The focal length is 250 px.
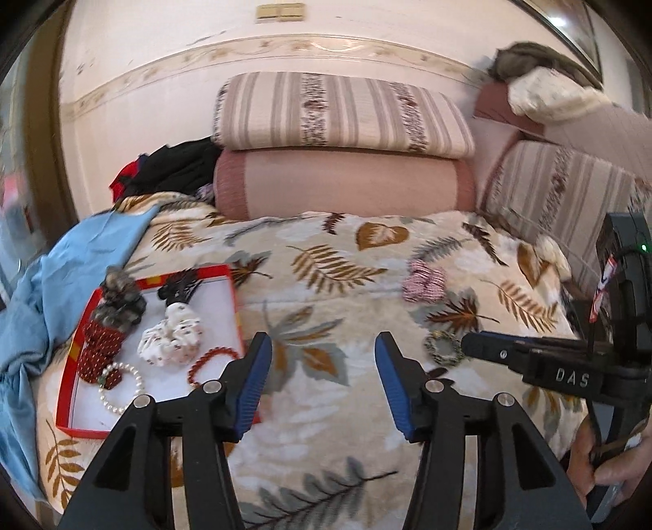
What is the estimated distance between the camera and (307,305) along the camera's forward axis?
0.363 m

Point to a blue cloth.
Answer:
(53, 294)

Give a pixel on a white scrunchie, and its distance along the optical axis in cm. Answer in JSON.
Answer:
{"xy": [173, 330], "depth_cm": 25.2}

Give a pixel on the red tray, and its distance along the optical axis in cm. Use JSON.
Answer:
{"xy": [234, 302], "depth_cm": 31.9}

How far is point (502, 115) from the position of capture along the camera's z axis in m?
0.607

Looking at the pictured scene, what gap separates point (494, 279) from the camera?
0.417m

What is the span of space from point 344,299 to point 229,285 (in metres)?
0.182

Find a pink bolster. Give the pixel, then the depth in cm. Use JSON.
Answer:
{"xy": [346, 184], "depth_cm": 64.3}

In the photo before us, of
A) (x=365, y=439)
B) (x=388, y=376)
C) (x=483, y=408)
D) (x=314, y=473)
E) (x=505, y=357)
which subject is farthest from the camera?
(x=365, y=439)

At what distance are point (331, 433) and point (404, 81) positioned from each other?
3.441ft

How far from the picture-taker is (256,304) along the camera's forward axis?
1.169 feet

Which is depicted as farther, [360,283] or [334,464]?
[360,283]

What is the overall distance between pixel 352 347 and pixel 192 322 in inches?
7.85

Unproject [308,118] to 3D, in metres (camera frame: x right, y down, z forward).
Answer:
(-0.040, -0.382, 0.537)

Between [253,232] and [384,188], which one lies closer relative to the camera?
[253,232]

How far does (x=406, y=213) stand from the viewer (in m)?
0.691

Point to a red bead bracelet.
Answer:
(210, 359)

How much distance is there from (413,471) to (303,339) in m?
0.207

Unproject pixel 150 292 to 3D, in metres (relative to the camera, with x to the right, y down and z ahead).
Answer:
(-0.289, 0.032, 0.343)

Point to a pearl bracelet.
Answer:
(122, 385)

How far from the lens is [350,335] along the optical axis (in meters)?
0.321

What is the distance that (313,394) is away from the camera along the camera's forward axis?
246 mm

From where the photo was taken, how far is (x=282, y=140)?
0.551 m
